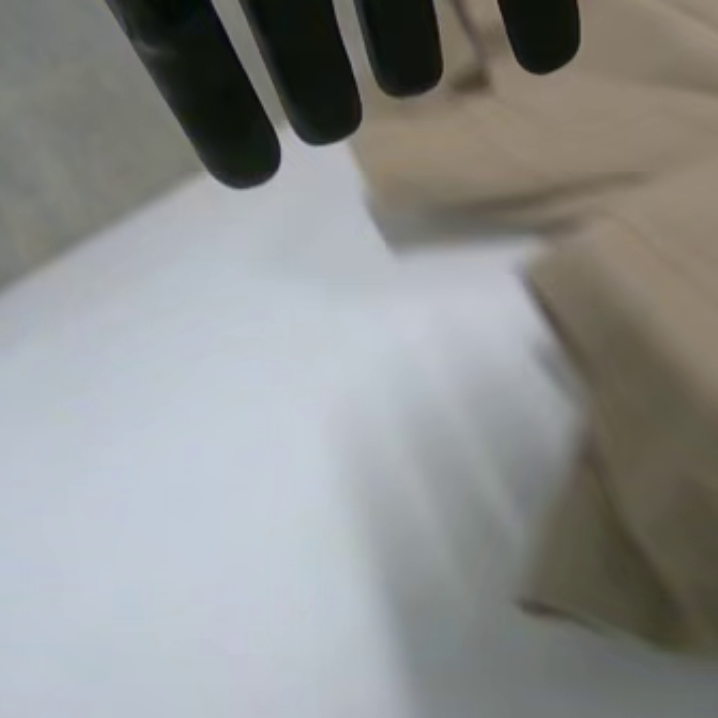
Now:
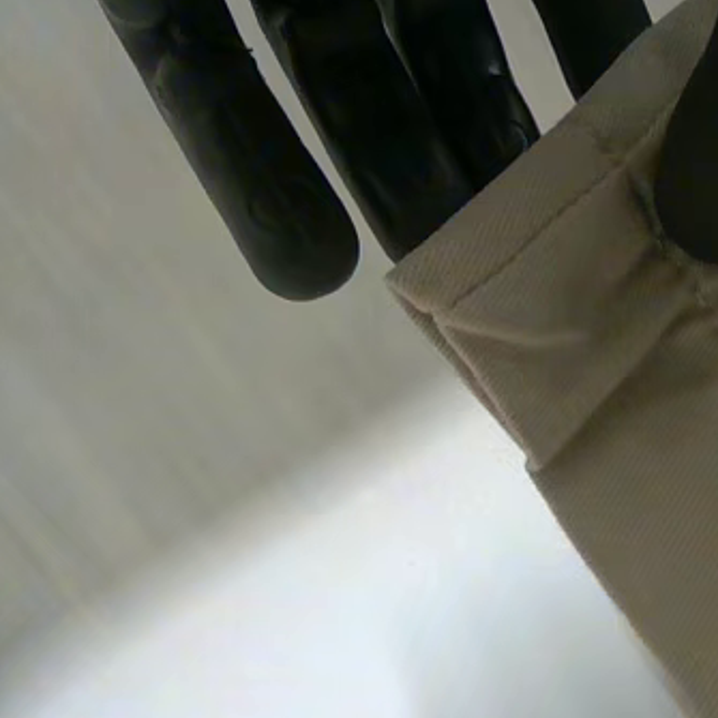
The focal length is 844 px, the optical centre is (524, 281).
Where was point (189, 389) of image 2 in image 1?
[106, 62]
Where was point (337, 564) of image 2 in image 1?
[233, 204]
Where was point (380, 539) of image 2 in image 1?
[267, 186]
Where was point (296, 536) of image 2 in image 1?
[202, 190]
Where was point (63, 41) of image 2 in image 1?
out of view
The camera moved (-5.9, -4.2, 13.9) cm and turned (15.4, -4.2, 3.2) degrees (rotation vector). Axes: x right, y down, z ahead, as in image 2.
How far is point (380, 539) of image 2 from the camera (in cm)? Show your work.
Match in image 1: (267, 186)
Lens distortion: small
With the camera's turn undone = (267, 186) rotated by (-15.4, 4.2, -3.2) degrees = (333, 427)
Disparity in y = 427 − 539 = -112 px
Pixels from centre = 427 − 281 = 146 px
Depth = (focal length × move down − pixels from centre × move ahead) / disparity = (844 × (-4.2) − 146 × 13.9) / (-112) = (-3544.8 − 2029.4) / (-112) = -5574.2 / (-112) = 49.8 cm
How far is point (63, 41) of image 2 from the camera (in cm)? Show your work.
Match in image 1: out of view, so can't triangulate
Estimated depth ≈ 49.5 cm
